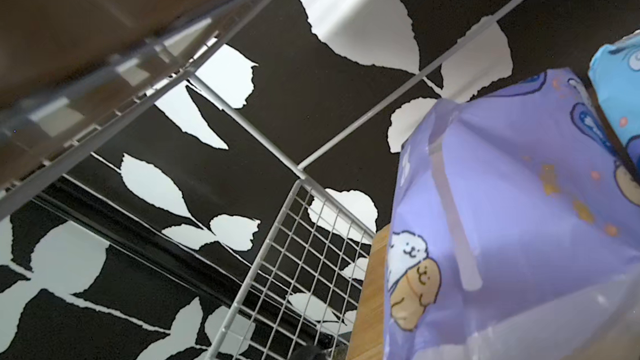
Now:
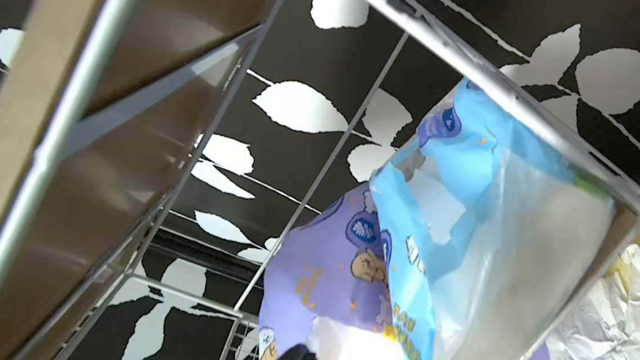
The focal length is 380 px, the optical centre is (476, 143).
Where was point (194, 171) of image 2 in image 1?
[152, 92]
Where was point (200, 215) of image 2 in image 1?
[129, 164]
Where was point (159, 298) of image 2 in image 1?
[24, 275]
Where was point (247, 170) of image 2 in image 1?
[236, 105]
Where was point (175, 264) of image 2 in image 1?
[63, 229]
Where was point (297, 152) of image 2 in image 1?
[325, 92]
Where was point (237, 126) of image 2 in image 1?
[254, 31]
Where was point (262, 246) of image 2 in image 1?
[206, 226]
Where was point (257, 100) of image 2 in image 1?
out of view
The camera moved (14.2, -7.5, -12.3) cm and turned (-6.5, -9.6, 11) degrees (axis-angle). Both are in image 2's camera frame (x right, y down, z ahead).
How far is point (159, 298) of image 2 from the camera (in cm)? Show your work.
In image 1: (24, 275)
Lens distortion: small, but non-square pixels can throw off triangulation
Depth by eye ≈ 67.8 cm
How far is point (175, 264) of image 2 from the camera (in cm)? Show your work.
In image 1: (63, 229)
Lens distortion: small, but non-square pixels can throw off triangulation
Depth by eye ≈ 71.2 cm
